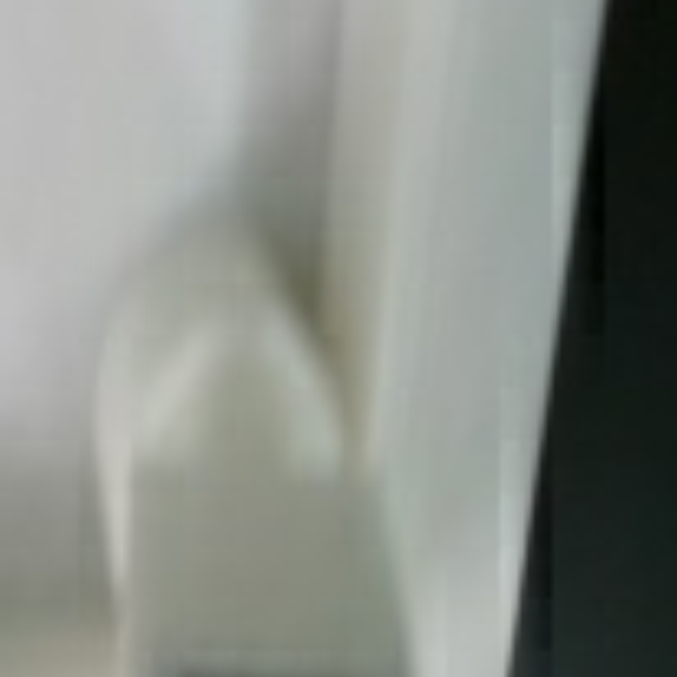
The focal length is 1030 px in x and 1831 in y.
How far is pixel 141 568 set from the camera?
0.364 ft

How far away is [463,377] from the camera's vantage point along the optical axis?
0.149 m

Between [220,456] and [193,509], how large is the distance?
0.067 ft

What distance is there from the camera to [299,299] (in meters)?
0.166

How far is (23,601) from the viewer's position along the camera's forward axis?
159 millimetres

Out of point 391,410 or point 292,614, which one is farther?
point 391,410

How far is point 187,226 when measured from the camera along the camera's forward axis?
15.8cm

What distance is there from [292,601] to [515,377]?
51 mm

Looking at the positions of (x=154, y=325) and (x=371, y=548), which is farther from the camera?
(x=154, y=325)

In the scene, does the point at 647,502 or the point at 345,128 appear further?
the point at 647,502

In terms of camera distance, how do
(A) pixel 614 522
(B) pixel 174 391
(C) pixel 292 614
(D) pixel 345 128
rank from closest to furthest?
(C) pixel 292 614 < (B) pixel 174 391 < (D) pixel 345 128 < (A) pixel 614 522

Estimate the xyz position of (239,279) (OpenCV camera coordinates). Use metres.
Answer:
(-0.015, -0.005, 0.158)

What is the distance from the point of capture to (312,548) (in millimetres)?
117

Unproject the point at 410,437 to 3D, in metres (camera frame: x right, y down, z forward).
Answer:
(0.010, 0.008, 0.148)

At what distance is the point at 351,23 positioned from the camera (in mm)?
155

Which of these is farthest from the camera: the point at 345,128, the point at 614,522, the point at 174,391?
the point at 614,522

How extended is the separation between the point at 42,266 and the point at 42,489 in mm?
20

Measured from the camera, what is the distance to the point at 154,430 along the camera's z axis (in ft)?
0.441

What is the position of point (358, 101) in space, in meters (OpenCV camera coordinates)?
(0.003, -0.019, 0.151)

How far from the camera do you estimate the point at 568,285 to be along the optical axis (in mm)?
186

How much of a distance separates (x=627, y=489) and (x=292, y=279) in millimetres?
72

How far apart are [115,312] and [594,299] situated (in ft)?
0.276
